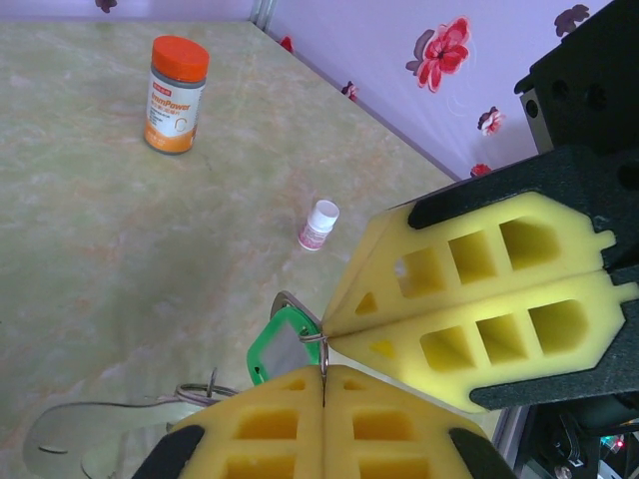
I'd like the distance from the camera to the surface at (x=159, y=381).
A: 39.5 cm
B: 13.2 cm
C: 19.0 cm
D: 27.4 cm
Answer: D: 27.4 cm
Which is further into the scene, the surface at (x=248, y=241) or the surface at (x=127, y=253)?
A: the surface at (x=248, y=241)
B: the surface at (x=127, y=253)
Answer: A: the surface at (x=248, y=241)
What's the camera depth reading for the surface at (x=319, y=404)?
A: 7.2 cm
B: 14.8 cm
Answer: A: 7.2 cm
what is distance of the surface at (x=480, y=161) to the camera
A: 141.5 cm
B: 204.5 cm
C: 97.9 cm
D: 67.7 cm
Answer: D: 67.7 cm
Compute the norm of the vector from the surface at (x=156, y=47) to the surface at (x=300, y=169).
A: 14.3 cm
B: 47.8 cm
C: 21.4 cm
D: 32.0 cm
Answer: C: 21.4 cm
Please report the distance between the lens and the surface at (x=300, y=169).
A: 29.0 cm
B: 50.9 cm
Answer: B: 50.9 cm
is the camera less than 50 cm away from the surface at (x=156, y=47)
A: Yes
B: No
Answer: A: Yes
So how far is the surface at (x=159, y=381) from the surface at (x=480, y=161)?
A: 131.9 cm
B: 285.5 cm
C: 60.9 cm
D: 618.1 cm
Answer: C: 60.9 cm
